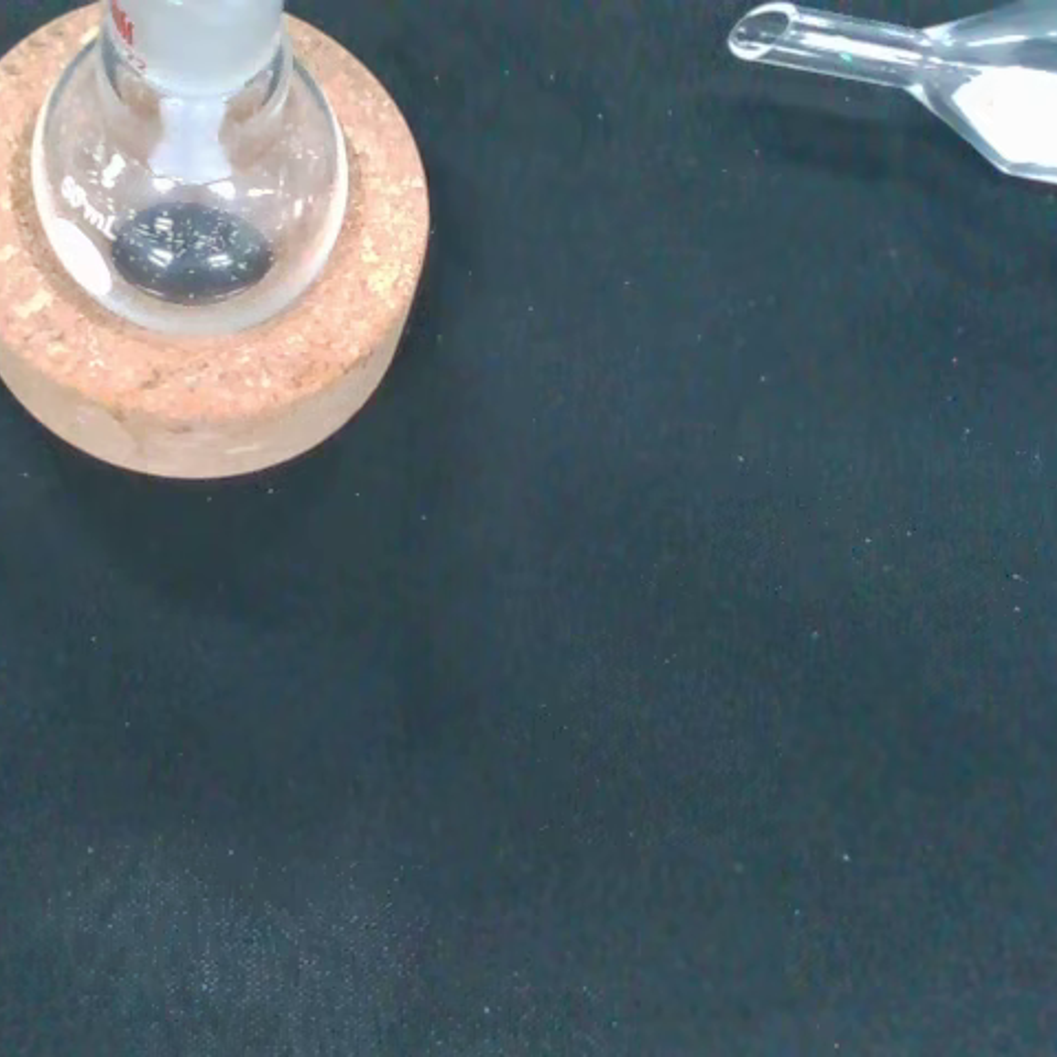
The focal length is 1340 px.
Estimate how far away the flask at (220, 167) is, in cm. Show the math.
Actual span ≈ 5.0 cm
Opposite edges: (31, 167), (346, 167)
Span in the image = 346 − 31 = 315 px
Distance from the camera = focal length × actual span ÷ span in the image = 1340 × 5.0 ÷ 315 = 21.3 cm
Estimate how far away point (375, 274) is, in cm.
22.1
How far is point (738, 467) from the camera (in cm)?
24.5
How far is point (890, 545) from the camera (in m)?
0.24
